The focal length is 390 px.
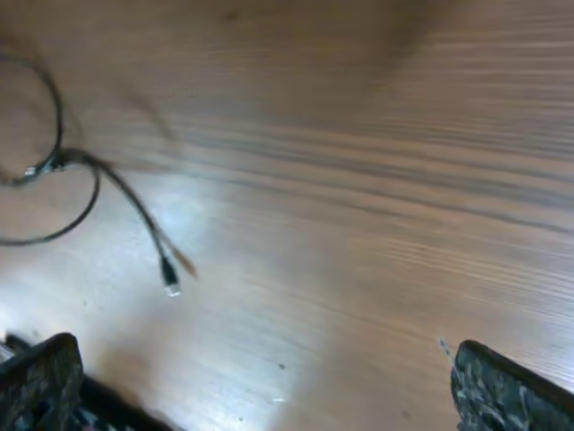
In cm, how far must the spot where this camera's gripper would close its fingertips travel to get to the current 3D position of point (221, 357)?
23.6

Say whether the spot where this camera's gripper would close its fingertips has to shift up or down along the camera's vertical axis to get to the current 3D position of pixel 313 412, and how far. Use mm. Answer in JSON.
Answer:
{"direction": "down", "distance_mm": 107}

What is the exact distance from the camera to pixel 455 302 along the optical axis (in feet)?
0.62

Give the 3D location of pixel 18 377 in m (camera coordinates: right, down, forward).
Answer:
(-0.050, 0.030, 0.070)

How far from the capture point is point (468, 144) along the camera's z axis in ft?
0.51

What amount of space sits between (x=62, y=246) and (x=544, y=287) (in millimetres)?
391

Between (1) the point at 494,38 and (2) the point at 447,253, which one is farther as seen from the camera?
(2) the point at 447,253

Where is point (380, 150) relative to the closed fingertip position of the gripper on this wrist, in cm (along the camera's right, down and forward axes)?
(4.6, -6.4, 8.1)

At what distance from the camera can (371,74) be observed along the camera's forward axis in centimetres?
16.4

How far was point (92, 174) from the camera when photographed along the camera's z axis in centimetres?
29.7

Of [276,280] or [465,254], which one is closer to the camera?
[465,254]

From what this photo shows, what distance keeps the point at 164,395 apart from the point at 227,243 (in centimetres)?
23.9

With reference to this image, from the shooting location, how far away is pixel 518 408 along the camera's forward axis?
0.240 feet

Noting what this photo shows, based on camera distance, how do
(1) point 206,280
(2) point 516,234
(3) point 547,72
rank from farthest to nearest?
(1) point 206,280, (2) point 516,234, (3) point 547,72

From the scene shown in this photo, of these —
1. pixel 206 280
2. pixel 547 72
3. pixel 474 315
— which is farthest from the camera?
pixel 206 280

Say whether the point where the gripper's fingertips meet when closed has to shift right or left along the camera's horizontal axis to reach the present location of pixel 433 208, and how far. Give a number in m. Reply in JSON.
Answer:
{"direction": "right", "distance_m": 0.069}

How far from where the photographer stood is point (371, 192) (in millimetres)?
186

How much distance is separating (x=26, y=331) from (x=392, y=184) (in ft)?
1.92

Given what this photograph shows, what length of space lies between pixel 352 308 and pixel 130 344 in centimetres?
26.5

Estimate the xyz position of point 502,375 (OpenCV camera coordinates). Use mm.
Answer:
(42, 31, 78)

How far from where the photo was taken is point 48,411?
80mm

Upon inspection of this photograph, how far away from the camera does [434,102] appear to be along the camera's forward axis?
0.513ft

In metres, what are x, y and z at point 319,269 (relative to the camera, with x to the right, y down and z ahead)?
(0.019, 0.031, 0.222)

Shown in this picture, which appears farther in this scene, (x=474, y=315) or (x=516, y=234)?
(x=474, y=315)

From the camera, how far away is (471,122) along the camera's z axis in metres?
0.15

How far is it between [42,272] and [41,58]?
25.9 cm
